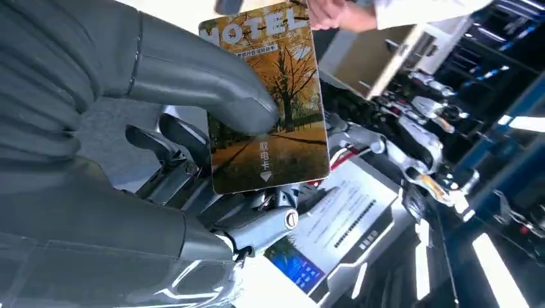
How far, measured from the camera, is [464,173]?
189.4cm

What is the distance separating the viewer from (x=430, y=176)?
75.22 inches

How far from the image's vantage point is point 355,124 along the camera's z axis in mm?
1901
